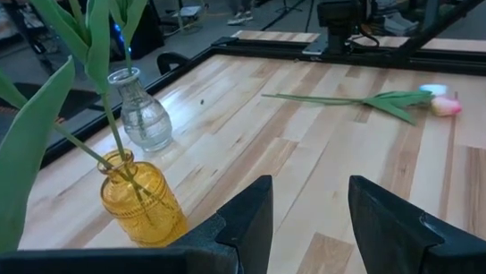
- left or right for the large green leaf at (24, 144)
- Measured against the claw, the large green leaf at (24, 144) lies left.
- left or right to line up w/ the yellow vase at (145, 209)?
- To center on the yellow vase at (145, 209), the arm must translate left.
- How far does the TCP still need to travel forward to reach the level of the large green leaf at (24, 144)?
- Ignoring sideways offset, the large green leaf at (24, 144) is ahead of the fingertips along the tool axis by 9 millimeters.
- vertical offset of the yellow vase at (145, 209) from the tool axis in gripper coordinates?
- For the arm to point straight at the yellow vase at (145, 209), its up/down shift in the tool frame is 114 millimeters down.
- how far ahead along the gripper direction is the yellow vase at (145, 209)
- Only counting the approach direction, the yellow vase at (145, 209) is forward of the fingertip plane by 159 millimeters.
